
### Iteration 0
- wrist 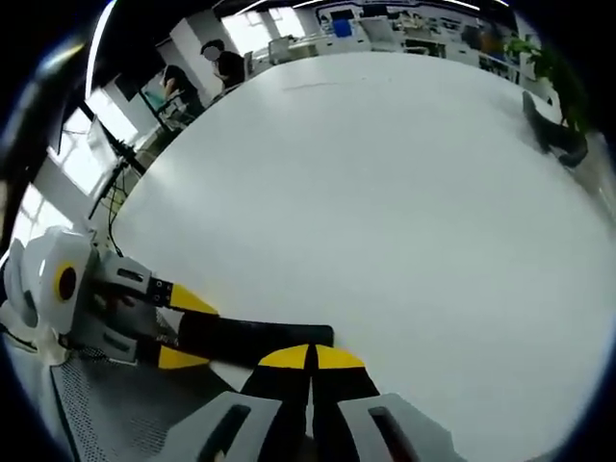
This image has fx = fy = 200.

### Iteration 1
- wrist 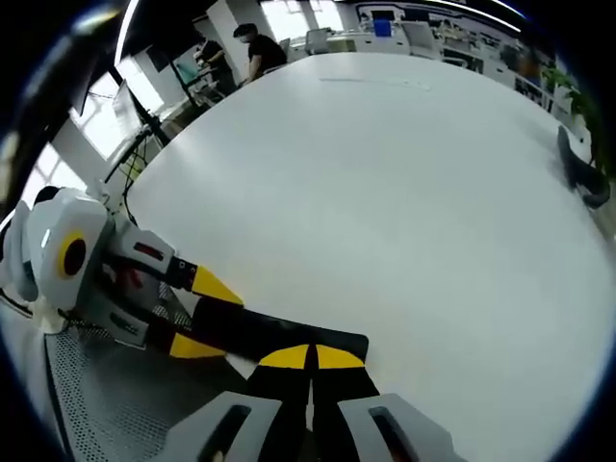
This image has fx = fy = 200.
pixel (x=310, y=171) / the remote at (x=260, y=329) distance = 179 mm
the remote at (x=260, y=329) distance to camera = 144 mm
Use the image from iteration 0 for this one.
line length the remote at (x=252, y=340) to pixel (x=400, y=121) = 323 mm
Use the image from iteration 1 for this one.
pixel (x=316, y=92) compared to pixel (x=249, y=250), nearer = pixel (x=249, y=250)
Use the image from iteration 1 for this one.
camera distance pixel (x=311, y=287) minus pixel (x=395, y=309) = 26 mm
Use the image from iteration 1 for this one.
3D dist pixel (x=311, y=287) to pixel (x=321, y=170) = 137 mm
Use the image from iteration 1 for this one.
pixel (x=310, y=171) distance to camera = 228 mm
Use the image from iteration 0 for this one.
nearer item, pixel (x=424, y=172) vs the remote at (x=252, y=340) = the remote at (x=252, y=340)
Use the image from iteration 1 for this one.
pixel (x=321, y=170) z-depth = 224 mm
